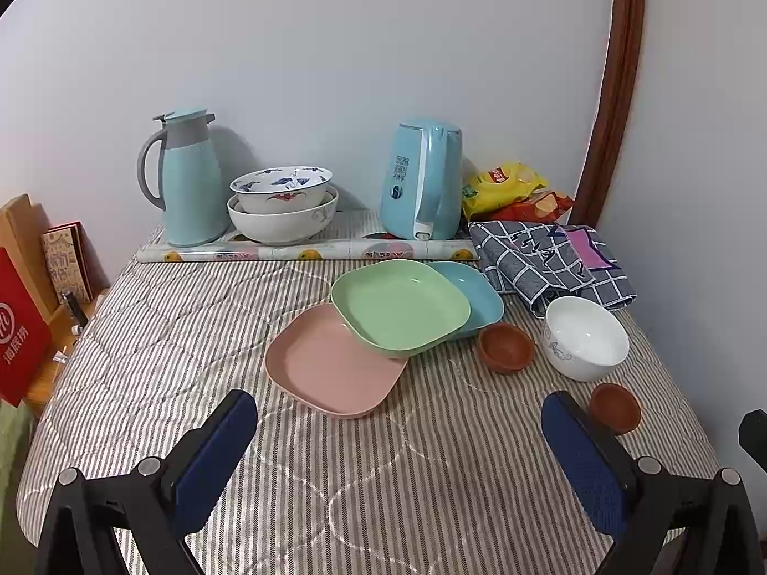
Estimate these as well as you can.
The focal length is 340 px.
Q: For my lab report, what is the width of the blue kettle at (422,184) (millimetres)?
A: About 130 mm
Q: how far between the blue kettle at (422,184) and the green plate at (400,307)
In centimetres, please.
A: About 19.0 cm
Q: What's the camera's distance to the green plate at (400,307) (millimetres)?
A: About 415 mm
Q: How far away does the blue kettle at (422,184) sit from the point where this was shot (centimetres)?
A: About 47.9 cm
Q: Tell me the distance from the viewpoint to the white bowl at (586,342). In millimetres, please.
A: About 414 mm
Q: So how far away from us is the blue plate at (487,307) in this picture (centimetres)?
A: About 45.6 cm
